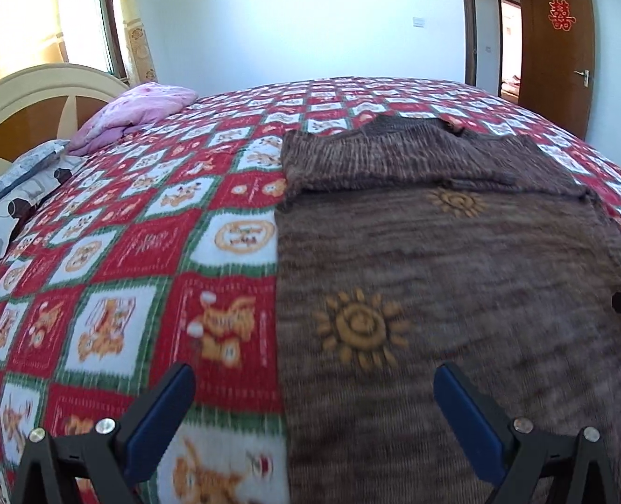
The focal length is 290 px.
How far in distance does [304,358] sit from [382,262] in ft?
0.285

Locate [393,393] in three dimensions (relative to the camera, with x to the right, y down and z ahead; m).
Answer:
(0.044, 0.073, 0.131)

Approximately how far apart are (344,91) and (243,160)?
2.097 ft

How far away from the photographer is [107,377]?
0.442ft

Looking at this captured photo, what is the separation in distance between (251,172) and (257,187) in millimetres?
46

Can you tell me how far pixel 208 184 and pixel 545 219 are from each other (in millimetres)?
378

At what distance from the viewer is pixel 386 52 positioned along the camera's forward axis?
183.4cm

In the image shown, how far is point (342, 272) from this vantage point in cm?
19.1

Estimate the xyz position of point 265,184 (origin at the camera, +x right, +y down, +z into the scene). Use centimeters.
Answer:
(-5.0, -7.7, 31.7)

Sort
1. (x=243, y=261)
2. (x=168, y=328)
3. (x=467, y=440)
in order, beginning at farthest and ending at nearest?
(x=243, y=261)
(x=168, y=328)
(x=467, y=440)

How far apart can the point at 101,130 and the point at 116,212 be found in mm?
933

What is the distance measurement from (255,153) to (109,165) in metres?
0.464

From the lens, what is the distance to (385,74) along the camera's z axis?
195.3 cm

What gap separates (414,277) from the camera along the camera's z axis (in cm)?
18.2

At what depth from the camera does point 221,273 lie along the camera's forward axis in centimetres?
20.1

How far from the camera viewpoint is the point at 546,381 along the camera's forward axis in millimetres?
114

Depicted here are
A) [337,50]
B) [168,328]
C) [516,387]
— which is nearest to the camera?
[516,387]

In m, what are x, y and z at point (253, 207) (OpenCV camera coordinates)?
(-0.056, -0.044, 0.274)

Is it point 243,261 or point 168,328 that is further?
point 243,261

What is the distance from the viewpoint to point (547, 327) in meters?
0.138

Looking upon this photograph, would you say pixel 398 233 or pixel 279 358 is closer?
pixel 279 358

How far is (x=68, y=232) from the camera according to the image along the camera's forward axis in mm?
306

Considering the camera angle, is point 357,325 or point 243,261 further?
point 243,261
